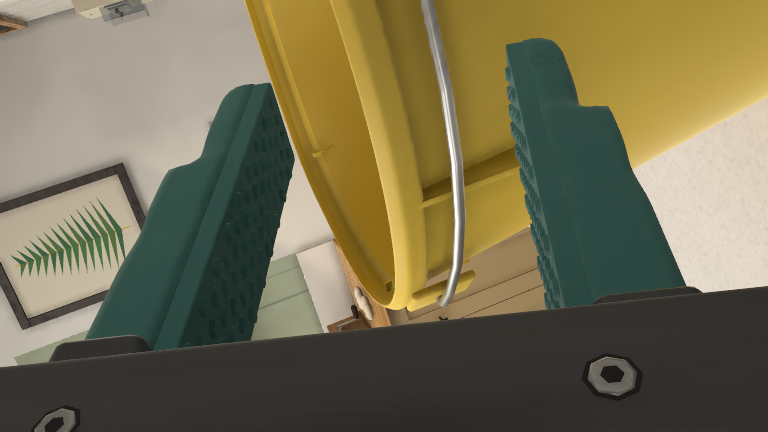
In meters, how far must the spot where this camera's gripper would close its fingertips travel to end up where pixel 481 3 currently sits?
0.107

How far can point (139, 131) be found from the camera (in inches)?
110.87

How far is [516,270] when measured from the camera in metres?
2.725

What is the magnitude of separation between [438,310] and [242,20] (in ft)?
4.522

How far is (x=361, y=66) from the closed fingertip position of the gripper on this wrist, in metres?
0.079

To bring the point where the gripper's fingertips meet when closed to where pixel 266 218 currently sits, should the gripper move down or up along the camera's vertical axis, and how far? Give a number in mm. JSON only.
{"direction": "down", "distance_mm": 24}

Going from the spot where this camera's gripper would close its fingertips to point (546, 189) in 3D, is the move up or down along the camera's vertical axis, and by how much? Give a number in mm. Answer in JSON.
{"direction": "down", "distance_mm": 20}

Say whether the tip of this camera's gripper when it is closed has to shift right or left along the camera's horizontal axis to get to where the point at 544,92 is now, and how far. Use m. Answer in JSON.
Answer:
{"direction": "right", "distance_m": 0.026}

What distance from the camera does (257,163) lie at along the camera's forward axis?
13.0 cm

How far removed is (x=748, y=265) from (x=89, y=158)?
2.702 metres

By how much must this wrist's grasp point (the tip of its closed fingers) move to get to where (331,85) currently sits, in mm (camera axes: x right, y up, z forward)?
(-38, 65, 335)

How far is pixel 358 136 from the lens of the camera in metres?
0.480

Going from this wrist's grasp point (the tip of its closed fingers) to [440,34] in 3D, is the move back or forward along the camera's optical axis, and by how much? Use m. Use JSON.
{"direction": "forward", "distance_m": 0.070}

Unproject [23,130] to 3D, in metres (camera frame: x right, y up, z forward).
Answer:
(-1.372, 0.326, 2.708)

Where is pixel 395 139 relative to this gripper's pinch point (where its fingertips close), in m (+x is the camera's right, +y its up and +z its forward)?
(0.002, 0.002, 0.086)

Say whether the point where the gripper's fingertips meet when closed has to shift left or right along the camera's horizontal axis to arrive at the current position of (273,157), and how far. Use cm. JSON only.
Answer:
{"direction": "left", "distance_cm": 2.4}

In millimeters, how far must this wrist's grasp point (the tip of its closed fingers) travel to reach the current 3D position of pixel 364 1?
82

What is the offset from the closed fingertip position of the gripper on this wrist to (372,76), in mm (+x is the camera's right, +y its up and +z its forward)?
(-6, 21, 75)

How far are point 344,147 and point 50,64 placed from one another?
2.583 metres

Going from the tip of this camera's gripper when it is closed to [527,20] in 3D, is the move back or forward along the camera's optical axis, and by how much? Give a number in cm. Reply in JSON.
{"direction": "forward", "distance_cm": 9.9}
